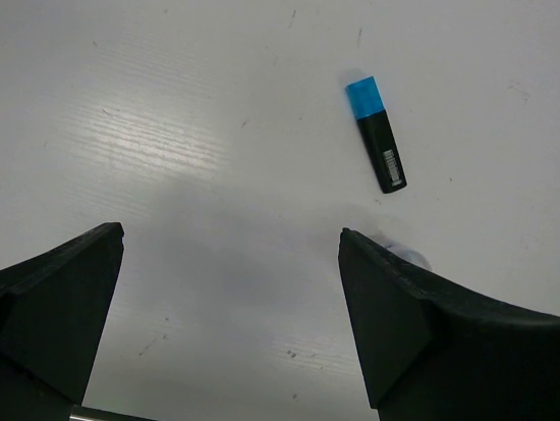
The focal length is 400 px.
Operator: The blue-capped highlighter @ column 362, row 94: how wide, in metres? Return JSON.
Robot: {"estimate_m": 0.025}
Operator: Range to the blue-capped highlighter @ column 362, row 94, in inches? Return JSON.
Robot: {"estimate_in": 13.9}
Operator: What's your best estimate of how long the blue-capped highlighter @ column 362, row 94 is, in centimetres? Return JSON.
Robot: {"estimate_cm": 10.3}
